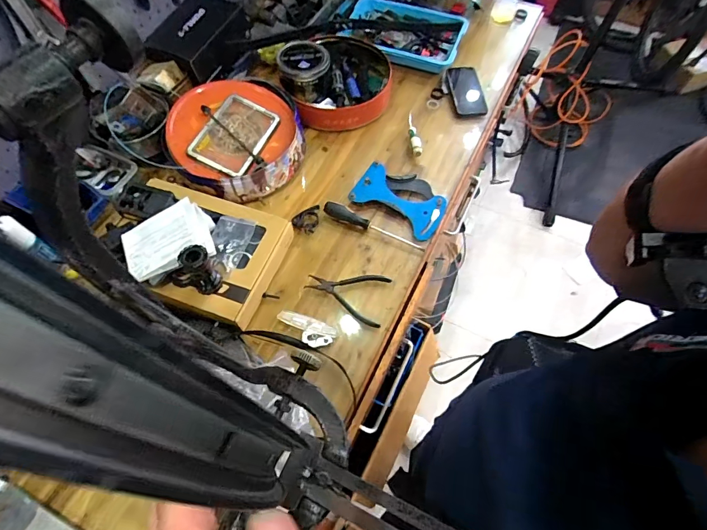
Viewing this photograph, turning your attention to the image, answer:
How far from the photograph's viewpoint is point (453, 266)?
1278 mm

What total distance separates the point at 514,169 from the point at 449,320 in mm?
942

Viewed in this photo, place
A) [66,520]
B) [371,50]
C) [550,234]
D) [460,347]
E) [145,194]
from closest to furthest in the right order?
[66,520], [145,194], [371,50], [460,347], [550,234]

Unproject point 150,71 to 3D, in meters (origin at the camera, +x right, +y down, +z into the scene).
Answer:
(-0.461, -0.441, 0.902)

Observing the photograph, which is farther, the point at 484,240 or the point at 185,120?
the point at 484,240

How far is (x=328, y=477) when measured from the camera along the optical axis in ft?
0.957

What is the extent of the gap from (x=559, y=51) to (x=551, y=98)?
0.498 meters

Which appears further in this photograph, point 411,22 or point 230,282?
point 411,22

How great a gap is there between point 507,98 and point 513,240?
773 mm

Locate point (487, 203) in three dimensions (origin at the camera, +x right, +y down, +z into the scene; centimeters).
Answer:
(63.6, -29.1, 188.1)

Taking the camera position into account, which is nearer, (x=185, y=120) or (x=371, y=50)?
(x=185, y=120)

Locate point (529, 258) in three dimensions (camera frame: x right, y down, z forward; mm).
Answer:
(789, -29, 1773)

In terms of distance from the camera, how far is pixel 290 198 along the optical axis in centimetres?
88.2

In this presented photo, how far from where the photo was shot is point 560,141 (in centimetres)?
210.0

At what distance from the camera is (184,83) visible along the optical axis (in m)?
0.897

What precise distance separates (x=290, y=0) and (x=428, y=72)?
0.452 m

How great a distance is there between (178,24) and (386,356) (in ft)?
2.816

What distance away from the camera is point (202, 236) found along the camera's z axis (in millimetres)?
695

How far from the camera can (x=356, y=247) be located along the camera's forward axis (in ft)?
2.688

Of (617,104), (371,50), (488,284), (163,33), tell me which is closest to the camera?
(163,33)

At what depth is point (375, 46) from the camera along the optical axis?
1.072 metres

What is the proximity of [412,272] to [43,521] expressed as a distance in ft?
2.324

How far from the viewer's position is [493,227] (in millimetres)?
1819
